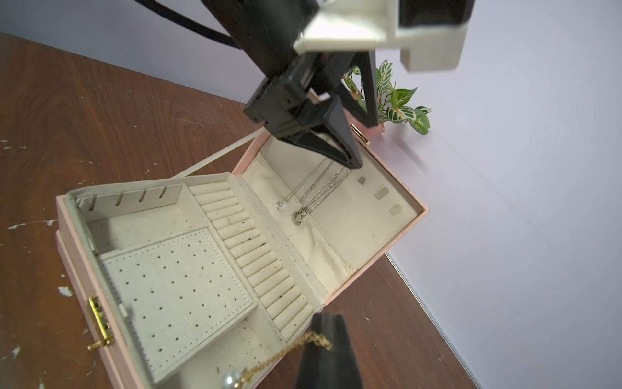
How far back from the lens is the pink jewelry box seen at column 175, row 280 (centimeters)? Answer: 21.2 centimetres
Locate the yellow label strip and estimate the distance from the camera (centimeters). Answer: I can't answer that: there isn't a yellow label strip in the photo.
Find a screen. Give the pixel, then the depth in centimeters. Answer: I don't see the screen anywhere in the frame.
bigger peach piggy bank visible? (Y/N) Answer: N
